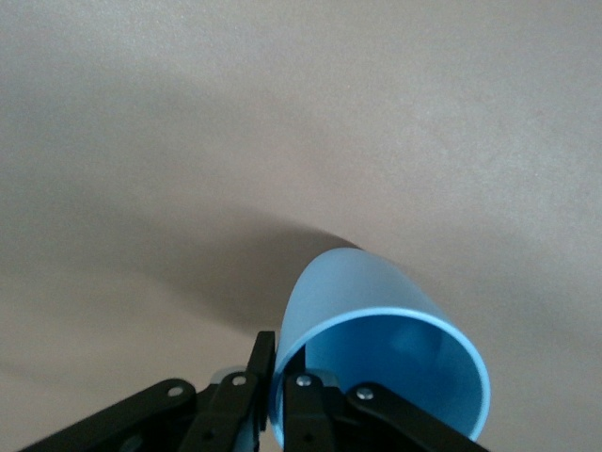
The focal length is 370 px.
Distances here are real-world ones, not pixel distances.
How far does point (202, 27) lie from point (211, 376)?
213 mm

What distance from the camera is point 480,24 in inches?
7.28

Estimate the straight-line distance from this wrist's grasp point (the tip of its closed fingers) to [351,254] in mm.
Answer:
73

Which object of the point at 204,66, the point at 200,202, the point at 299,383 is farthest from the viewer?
the point at 200,202

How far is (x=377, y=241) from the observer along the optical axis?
218 millimetres

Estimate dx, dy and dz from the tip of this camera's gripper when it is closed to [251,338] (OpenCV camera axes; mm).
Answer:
(-24, 9, 74)

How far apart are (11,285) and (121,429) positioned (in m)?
0.195

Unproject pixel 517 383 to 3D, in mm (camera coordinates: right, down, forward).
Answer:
(146, 105, 247)

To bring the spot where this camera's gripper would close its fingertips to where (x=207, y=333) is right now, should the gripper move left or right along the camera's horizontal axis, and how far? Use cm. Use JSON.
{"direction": "left", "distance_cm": 5.3}

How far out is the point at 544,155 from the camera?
0.203 meters

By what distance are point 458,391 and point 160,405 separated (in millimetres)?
112

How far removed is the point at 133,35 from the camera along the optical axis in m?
0.188

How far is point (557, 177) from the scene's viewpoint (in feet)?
0.678

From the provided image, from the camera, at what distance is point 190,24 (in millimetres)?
187

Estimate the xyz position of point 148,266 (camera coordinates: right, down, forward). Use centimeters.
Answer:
(-9.6, 2.2, 22.4)

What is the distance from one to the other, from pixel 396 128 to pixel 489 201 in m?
0.070

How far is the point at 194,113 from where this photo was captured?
199 mm

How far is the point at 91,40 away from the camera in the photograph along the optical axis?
0.621 ft

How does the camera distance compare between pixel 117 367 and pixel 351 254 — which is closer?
pixel 351 254

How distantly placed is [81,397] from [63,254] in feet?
0.350

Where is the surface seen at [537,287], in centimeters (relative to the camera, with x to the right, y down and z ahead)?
(14.6, 3.6, 22.6)

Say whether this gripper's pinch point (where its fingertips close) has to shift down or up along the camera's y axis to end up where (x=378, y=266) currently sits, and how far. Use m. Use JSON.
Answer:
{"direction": "up", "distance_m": 0.043}

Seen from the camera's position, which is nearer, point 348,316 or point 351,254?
point 348,316

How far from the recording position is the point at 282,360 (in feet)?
0.409

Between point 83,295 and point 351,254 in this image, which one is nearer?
point 351,254

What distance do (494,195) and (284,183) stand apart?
0.399 feet

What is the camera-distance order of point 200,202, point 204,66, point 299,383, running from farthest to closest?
point 200,202 → point 204,66 → point 299,383
